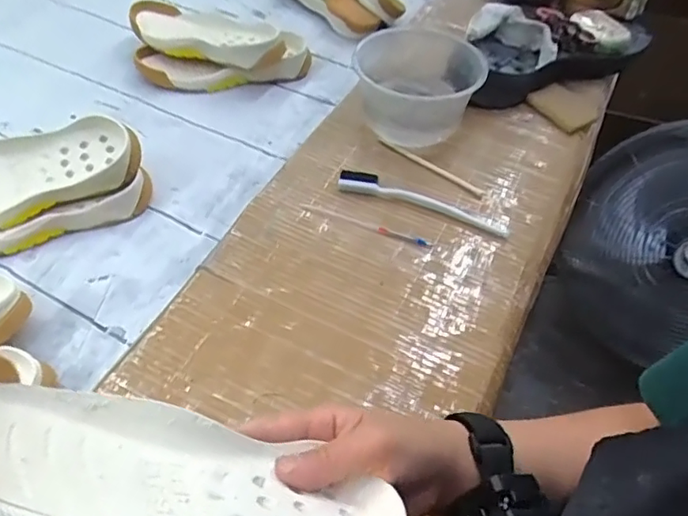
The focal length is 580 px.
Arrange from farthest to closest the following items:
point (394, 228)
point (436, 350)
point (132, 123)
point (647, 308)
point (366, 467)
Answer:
point (647, 308) > point (132, 123) > point (394, 228) > point (436, 350) > point (366, 467)

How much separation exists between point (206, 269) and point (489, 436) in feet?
0.91

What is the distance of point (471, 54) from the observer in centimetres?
62.0

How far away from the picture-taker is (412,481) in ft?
0.98

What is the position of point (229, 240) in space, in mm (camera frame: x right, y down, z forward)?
(-103, -16, 522)

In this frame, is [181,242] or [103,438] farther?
[181,242]

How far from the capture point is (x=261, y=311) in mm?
479

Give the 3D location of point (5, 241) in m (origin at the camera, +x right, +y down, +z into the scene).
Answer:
(-0.310, -0.015, 0.532)

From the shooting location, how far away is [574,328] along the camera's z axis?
4.310 feet

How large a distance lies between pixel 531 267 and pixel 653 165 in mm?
716

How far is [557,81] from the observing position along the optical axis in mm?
696

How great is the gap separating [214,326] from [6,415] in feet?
0.80

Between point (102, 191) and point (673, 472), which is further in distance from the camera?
point (102, 191)

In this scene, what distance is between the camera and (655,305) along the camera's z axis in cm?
129.3

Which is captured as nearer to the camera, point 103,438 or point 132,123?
point 103,438

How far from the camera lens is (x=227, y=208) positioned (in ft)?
1.95

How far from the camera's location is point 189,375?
0.44m

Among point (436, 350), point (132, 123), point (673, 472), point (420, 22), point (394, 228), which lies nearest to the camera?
point (673, 472)

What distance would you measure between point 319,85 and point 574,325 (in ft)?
2.88

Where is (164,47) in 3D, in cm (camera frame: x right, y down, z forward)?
(-22.8, -26.7, 73.5)

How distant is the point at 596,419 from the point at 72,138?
0.53 m

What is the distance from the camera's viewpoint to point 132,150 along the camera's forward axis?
1.853ft

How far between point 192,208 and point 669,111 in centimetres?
116.8
